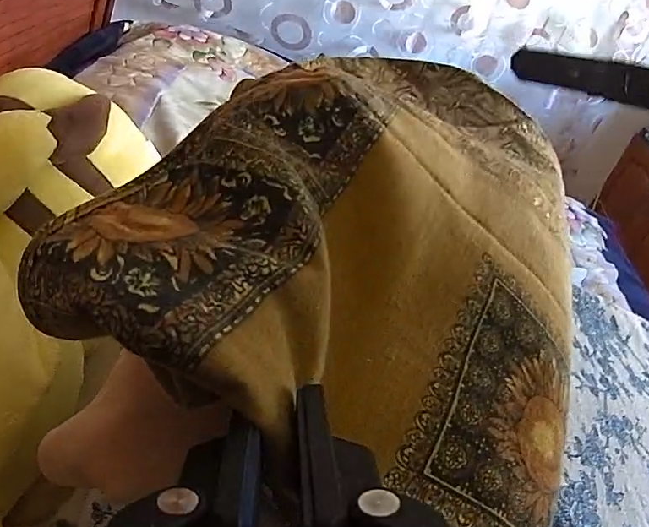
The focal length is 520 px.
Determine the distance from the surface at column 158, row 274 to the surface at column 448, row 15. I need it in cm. Around 197.6 centimeters.
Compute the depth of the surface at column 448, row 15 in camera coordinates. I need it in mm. Around 1780 millimeters.
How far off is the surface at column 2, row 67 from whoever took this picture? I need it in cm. Around 64.6 centimeters.
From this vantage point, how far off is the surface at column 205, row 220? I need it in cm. Around 14.2 centimeters.
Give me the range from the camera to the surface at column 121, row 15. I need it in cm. Around 174.5 centimeters.
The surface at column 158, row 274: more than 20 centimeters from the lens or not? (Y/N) N.
